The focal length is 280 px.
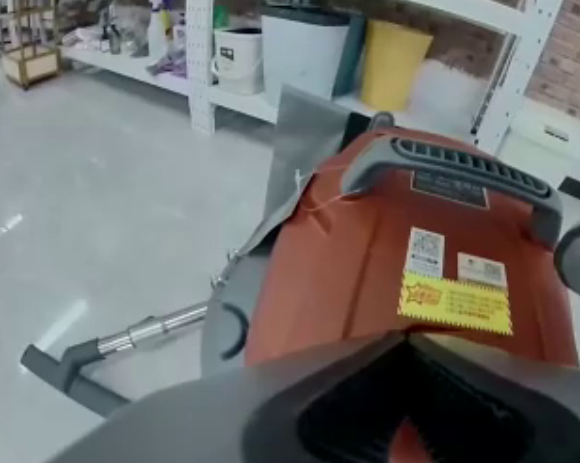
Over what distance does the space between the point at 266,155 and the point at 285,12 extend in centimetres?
49.2

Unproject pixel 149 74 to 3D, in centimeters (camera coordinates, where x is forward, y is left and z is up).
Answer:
(110.5, 61.6, 60.9)

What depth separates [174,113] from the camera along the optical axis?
1246 millimetres

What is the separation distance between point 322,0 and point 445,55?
0.640 meters

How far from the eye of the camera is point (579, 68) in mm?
619

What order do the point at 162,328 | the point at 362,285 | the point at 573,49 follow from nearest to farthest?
the point at 362,285
the point at 162,328
the point at 573,49

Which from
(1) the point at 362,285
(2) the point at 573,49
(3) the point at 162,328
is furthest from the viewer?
(2) the point at 573,49

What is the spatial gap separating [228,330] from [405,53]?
89.9 cm

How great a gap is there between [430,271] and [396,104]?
921 millimetres

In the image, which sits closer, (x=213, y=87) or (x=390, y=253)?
(x=390, y=253)

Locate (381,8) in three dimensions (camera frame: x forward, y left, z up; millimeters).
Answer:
(977, -324, 975)

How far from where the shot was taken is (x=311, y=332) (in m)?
0.138

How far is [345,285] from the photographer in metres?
0.142

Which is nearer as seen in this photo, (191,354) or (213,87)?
(191,354)

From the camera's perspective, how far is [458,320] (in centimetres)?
11.9

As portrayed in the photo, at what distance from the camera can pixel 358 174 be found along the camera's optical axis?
0.513ft

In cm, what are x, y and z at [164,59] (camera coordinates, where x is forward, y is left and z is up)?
(110.4, 56.5, 67.9)

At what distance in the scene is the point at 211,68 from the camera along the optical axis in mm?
914

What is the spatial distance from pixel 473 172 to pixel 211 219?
0.743 metres

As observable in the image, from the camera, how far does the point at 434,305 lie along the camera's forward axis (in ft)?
0.413

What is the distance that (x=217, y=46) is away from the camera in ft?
2.732

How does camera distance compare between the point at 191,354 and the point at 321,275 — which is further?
the point at 191,354

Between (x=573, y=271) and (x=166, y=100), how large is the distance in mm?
1588
